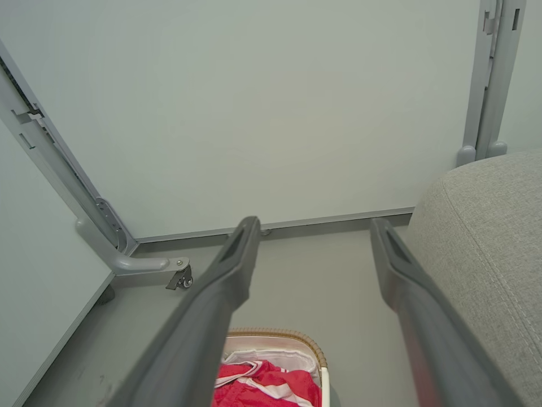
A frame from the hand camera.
### As seen in the photo, which lies farther from the camera: the spot at <442, 202> or the spot at <135, 94>?
spot at <135, 94>

### Find the distance between the spot at <371, 66> and the camera. Report lengths in centimetres. Leave out the unit.
54.1

### Let me check the distance from the spot at <271, 282> to the spot at <371, 66>. Report lengths in centimetres. Leave out the unit.
56.2

